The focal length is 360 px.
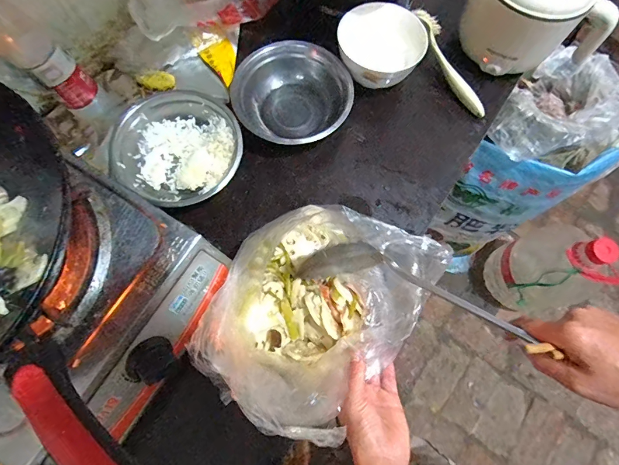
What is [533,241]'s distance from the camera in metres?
1.268

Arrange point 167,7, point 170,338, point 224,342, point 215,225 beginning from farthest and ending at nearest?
point 167,7 → point 215,225 → point 170,338 → point 224,342

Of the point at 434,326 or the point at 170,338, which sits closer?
the point at 170,338

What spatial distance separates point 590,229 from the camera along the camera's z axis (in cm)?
140.2

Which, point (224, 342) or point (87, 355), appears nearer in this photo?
point (224, 342)

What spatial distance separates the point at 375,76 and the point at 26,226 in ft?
1.625

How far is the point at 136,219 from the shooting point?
420 mm

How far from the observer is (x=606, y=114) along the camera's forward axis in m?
0.655

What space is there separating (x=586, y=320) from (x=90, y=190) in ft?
1.714

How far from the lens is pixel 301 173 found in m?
0.558

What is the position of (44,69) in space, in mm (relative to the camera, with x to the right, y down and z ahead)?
(-365, -225, 496)

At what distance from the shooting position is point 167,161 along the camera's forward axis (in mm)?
557

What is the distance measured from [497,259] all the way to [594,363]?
1032 mm

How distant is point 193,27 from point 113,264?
1.408 feet

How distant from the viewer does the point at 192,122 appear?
575mm

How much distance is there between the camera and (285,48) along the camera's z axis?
1.801 ft

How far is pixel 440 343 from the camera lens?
1.201 meters

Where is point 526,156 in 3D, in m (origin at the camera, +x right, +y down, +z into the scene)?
(0.405, -0.142, 0.672)

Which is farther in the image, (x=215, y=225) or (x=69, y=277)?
(x=215, y=225)

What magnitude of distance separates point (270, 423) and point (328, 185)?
34.7 cm

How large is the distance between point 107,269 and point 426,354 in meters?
1.070

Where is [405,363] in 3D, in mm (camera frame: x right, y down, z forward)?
(319, 434, 1198)

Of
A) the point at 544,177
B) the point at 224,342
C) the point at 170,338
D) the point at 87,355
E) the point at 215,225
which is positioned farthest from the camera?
the point at 544,177
